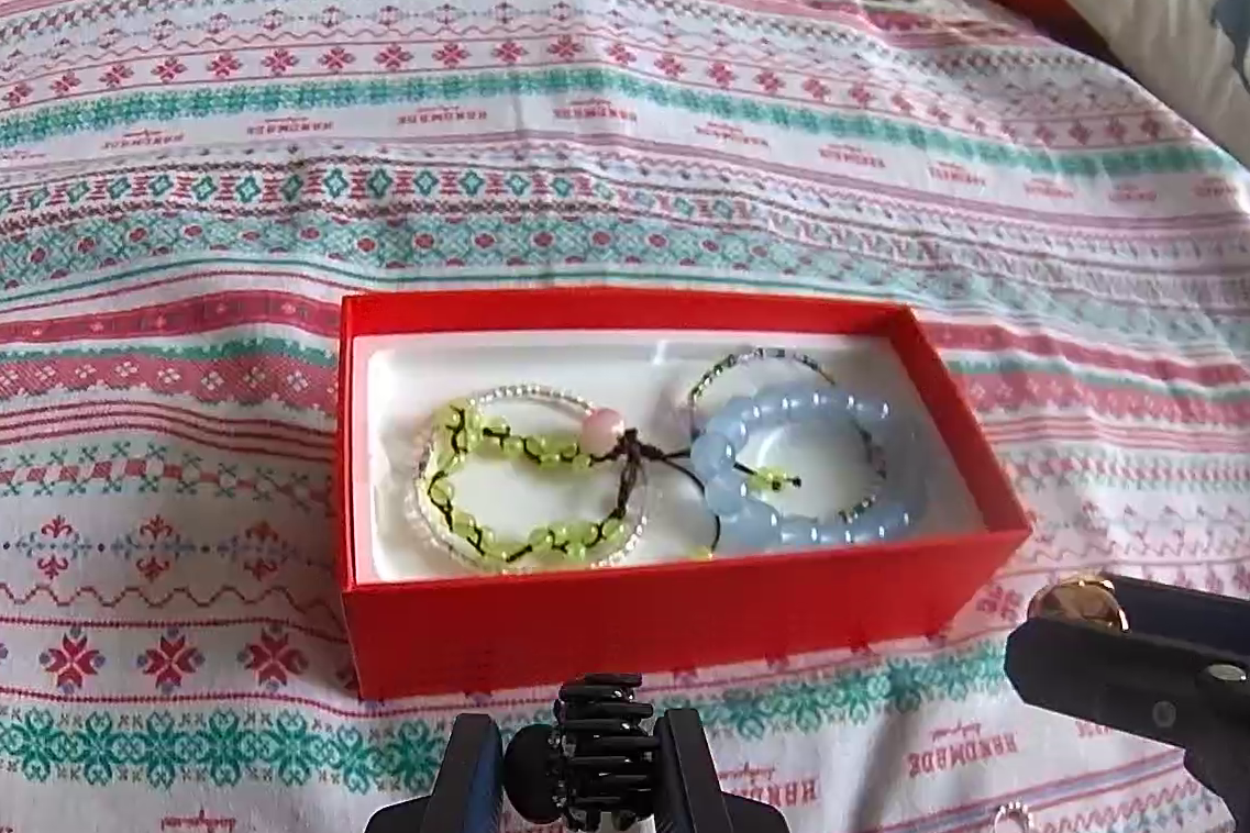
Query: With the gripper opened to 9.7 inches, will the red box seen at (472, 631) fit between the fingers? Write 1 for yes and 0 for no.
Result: 1
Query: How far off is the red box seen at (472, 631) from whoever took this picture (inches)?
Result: The camera is separated from the red box seen at (472, 631) by 7.2 inches.
